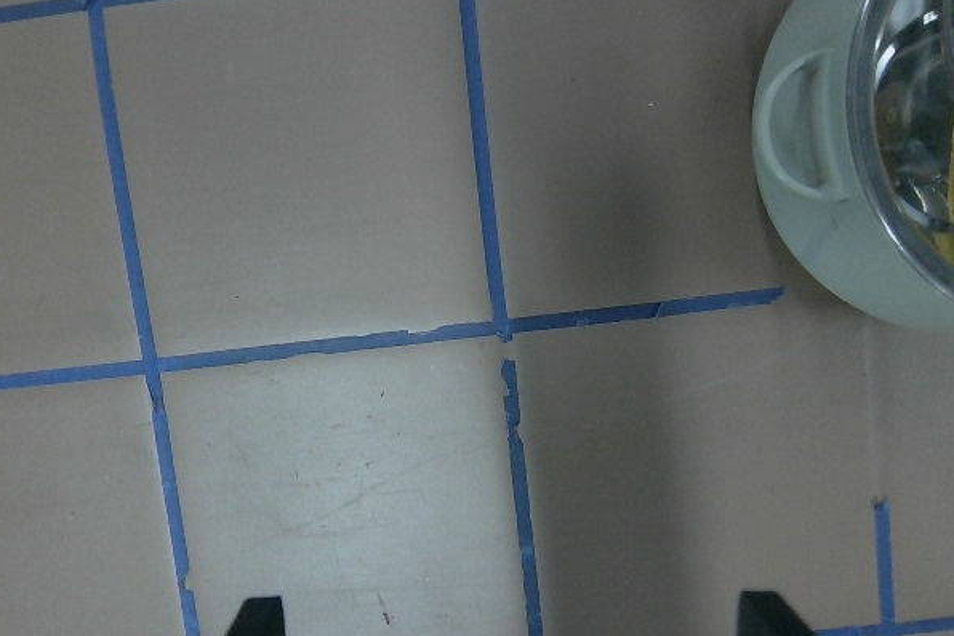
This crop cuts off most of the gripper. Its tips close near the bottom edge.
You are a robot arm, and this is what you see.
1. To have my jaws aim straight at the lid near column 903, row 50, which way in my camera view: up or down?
up
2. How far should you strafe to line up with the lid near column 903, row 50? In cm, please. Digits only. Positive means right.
+24.5
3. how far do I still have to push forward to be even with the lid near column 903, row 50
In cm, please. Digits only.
27.7
